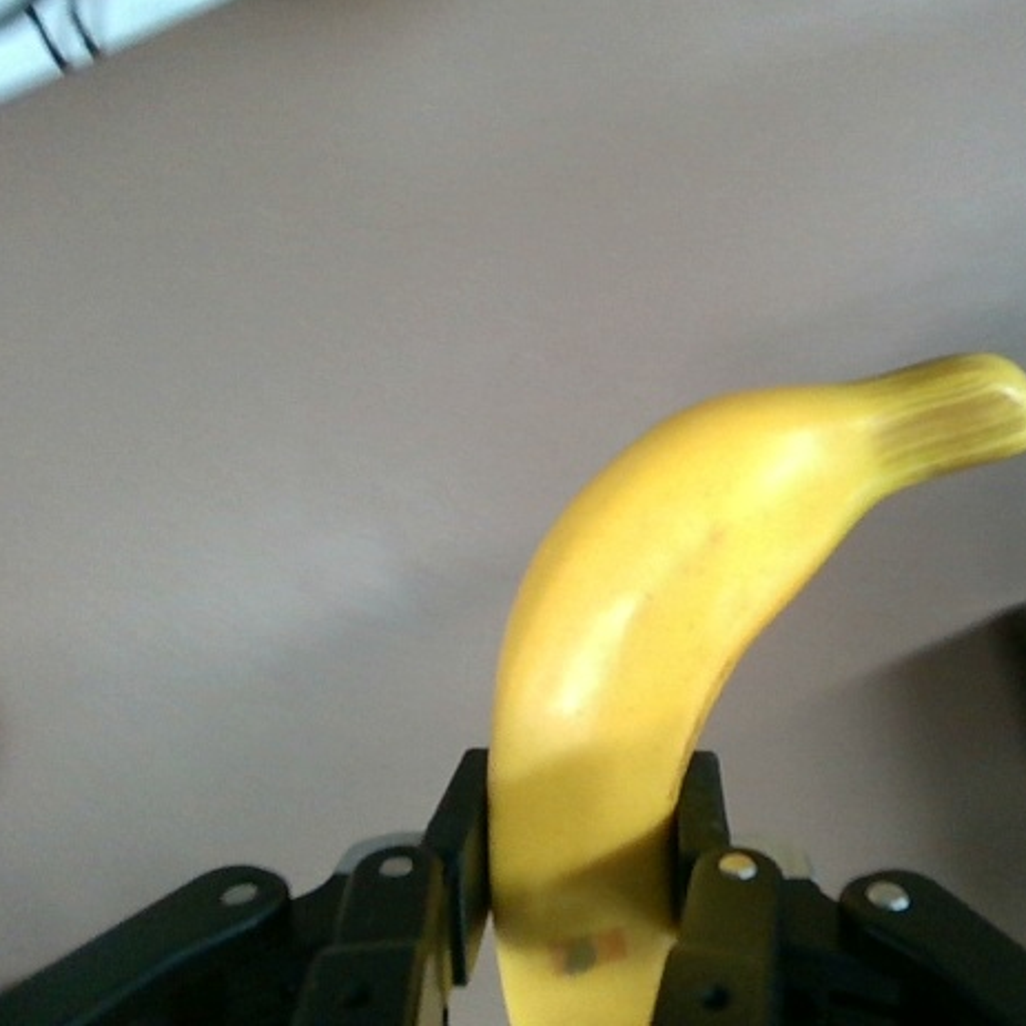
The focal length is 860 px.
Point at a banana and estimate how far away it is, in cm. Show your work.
Location: (701, 532)
Edges: (496, 931), (863, 381)
Size in the image = √((863 - 496)² + (931 - 381)²) = 661 px
Actual size ≈ 11.0 cm
Depth = focal length · actual size / size in the image = 860 · 11.0 / 661 = 14.3 cm
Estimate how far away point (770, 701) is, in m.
0.376
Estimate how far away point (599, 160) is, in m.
0.363
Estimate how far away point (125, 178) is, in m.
0.364
